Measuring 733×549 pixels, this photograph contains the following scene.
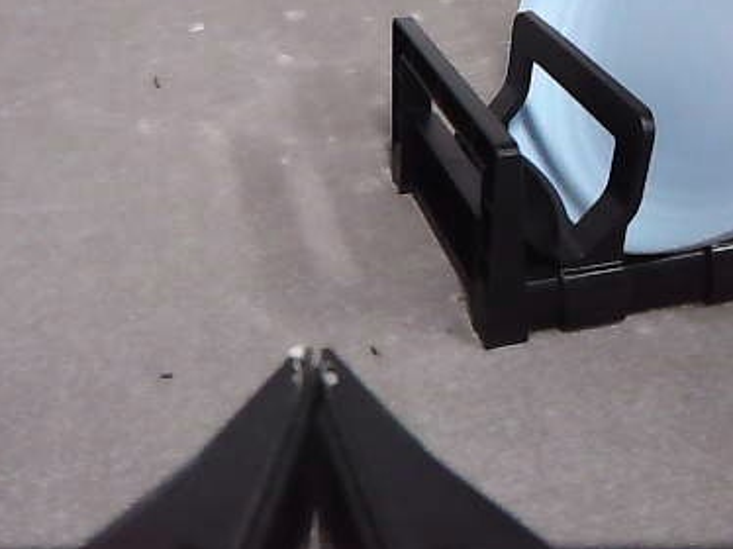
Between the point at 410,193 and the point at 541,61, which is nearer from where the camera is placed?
the point at 541,61

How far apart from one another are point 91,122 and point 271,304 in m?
0.192

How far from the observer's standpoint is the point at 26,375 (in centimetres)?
30.8

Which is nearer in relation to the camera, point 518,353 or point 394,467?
point 394,467

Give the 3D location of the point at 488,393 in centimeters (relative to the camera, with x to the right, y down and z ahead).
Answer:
(4.0, 3.9, 30.0)

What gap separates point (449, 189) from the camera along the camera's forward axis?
349 mm

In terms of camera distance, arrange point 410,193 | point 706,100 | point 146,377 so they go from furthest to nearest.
point 410,193 > point 706,100 > point 146,377

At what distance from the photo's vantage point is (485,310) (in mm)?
311

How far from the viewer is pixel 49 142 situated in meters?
0.447

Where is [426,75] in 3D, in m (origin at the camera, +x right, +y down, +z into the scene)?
(0.023, -0.078, 0.344)

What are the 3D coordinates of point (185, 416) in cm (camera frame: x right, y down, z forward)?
(-5.9, 4.6, 29.3)

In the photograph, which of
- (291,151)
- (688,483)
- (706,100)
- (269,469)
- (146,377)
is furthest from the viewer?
(291,151)

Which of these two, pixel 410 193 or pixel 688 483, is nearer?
pixel 688 483

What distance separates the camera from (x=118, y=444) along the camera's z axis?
28.4 centimetres

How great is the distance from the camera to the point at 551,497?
26.7 cm

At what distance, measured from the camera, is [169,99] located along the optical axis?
48.5 cm

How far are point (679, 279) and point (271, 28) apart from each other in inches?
13.37

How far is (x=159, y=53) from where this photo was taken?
538 mm

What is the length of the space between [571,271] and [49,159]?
264mm

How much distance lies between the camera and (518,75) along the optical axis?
0.380 meters

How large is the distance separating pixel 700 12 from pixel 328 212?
168 millimetres

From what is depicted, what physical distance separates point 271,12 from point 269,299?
310 millimetres

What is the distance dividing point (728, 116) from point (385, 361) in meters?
0.149
